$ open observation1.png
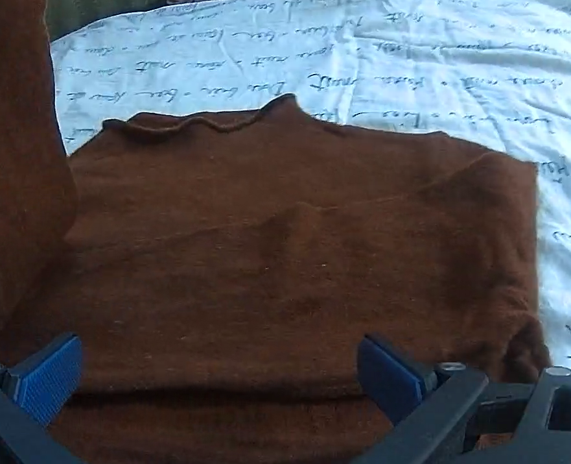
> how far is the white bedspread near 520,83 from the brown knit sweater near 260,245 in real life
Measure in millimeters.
~280 millimetres.
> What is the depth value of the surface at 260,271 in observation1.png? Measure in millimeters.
~237 millimetres.
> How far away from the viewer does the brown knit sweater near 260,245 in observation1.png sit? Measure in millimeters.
~250 millimetres.
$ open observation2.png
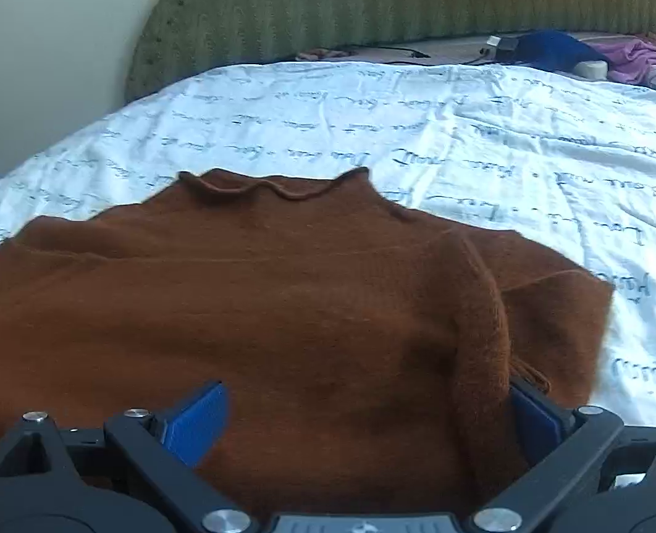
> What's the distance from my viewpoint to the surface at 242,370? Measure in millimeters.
~195 millimetres.
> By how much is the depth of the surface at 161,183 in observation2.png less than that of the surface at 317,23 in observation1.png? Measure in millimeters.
116 millimetres.
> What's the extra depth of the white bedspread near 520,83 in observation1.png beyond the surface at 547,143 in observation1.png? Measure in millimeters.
~74 millimetres.
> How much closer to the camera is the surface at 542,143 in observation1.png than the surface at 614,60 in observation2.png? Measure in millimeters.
480 millimetres.
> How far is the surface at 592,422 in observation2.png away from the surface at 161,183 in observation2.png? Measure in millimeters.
~402 millimetres.
